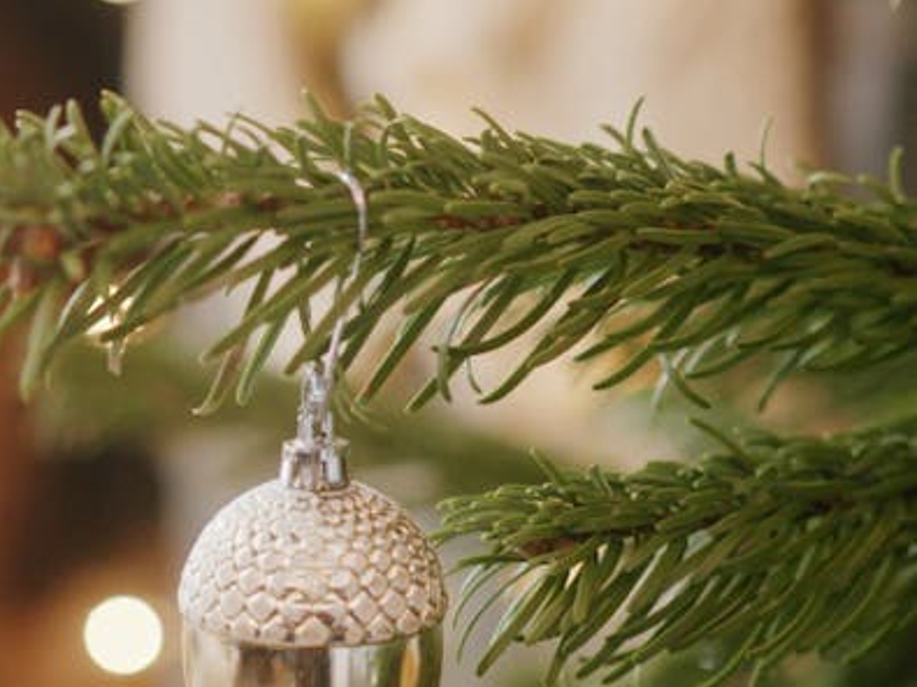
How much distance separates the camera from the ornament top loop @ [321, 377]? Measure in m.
Looks like 0.542 meters.
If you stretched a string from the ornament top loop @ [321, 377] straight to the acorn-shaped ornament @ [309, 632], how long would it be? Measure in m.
~0.045 meters
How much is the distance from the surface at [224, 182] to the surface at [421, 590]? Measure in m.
They're about 0.081 meters apart.
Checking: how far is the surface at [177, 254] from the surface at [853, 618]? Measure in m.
About 0.118 meters.
